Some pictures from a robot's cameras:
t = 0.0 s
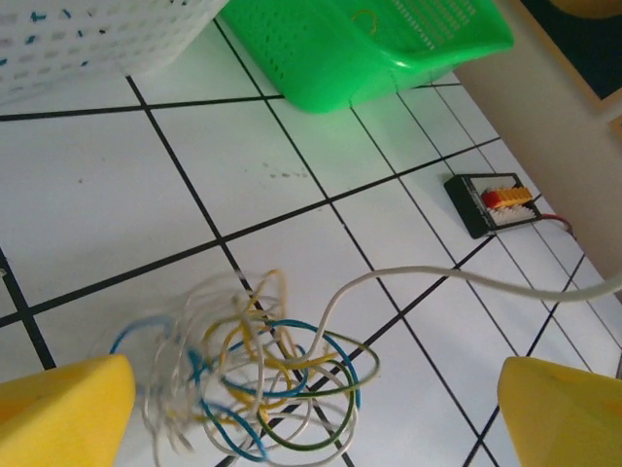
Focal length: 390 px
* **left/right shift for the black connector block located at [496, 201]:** 7.5 inches right.
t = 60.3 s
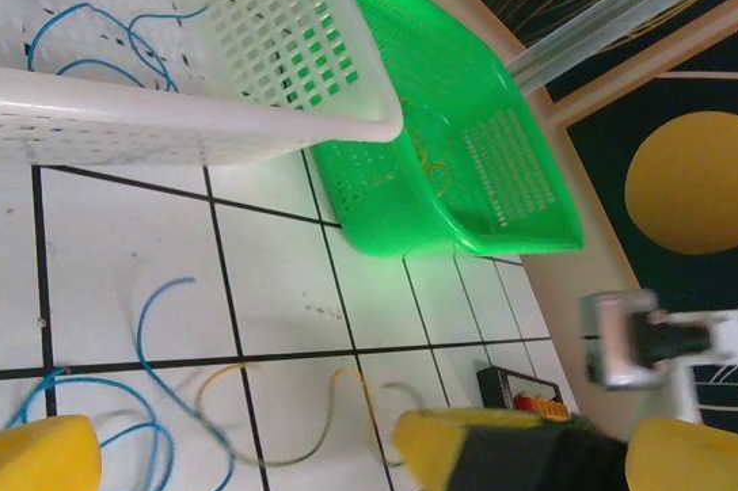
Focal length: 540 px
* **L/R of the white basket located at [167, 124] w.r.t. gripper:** Left.
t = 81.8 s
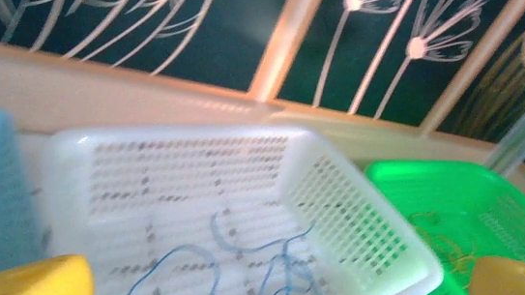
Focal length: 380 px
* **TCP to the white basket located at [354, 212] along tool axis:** 12.7 inches.
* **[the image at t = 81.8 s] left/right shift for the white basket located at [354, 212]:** 3.8 inches right.
